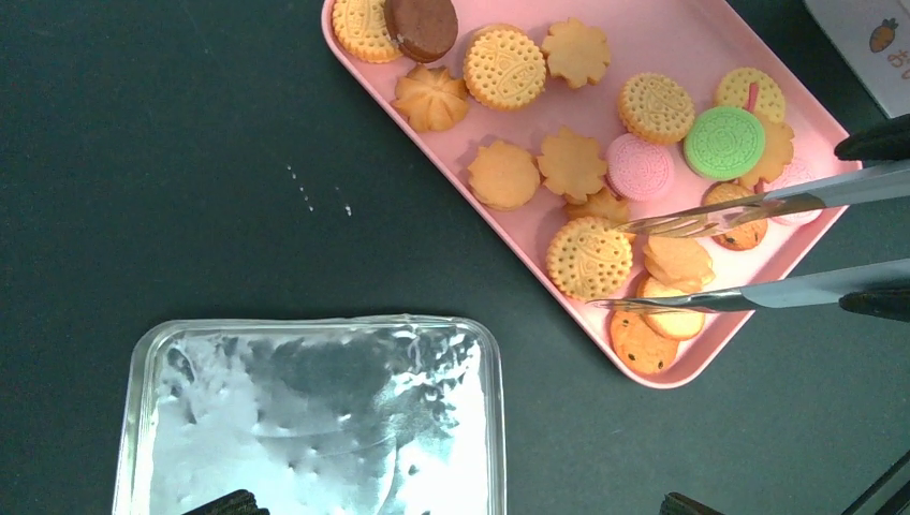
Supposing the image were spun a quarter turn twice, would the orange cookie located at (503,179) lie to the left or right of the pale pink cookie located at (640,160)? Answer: Right
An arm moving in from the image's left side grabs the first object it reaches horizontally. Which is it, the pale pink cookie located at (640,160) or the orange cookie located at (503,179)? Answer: The orange cookie
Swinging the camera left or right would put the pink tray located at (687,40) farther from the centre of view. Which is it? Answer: Left
